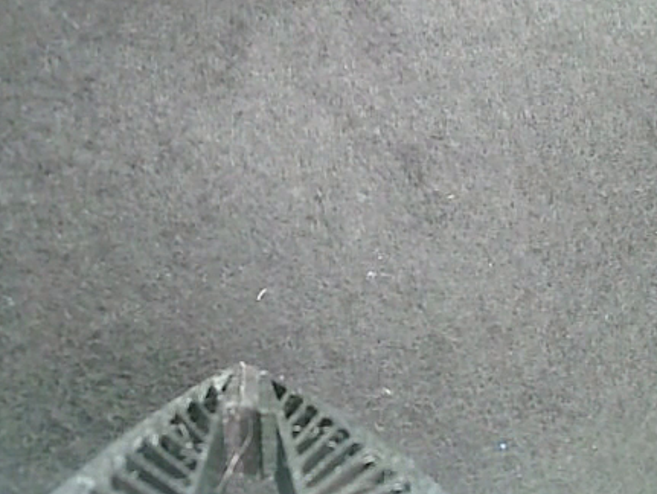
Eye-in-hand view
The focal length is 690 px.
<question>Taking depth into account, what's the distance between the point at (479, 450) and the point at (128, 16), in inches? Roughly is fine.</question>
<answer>6 in</answer>
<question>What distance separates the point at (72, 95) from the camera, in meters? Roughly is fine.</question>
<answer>0.17 m</answer>
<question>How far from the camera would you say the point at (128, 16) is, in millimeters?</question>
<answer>178 mm</answer>
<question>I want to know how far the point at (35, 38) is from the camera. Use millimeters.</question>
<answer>170 mm</answer>
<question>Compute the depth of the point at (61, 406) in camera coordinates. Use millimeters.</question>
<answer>151 mm</answer>
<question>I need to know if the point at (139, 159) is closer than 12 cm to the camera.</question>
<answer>no</answer>
